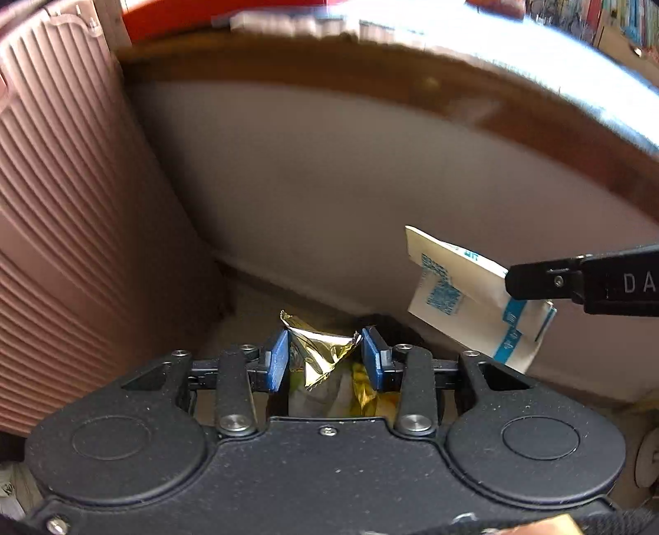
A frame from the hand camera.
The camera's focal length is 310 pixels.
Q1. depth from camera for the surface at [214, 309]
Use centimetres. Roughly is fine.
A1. 72

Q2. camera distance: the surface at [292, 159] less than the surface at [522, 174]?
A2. no

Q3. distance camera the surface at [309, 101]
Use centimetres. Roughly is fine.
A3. 30

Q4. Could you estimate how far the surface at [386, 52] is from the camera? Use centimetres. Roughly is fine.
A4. 19

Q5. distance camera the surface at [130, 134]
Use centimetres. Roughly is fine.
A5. 34

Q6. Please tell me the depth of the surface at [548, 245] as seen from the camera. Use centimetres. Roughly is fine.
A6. 32

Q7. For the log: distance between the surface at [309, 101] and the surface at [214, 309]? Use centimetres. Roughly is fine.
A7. 57

